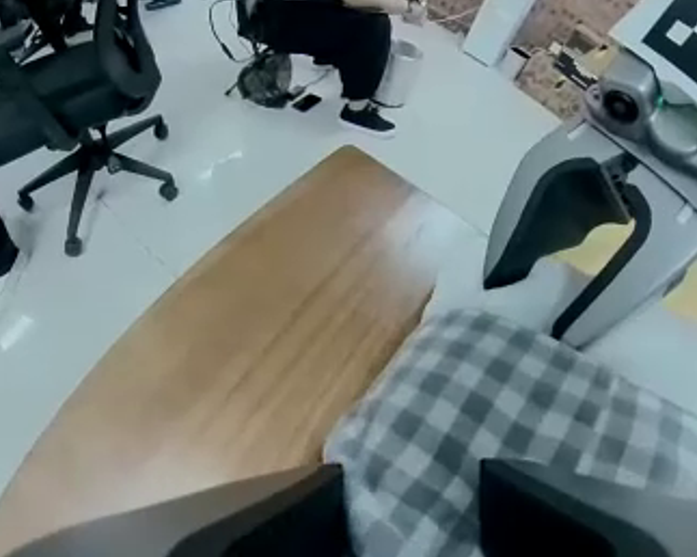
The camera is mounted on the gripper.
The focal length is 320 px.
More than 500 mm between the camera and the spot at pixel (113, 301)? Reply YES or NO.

YES.

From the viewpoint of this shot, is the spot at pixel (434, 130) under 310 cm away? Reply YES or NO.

YES.

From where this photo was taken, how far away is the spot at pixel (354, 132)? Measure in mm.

Roughly 1406 mm.

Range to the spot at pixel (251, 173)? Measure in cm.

Roughly 118.8 cm.

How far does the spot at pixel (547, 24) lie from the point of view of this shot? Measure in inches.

Roughly 78.0 in.

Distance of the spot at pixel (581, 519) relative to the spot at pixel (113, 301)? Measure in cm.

Roughly 111.6 cm.

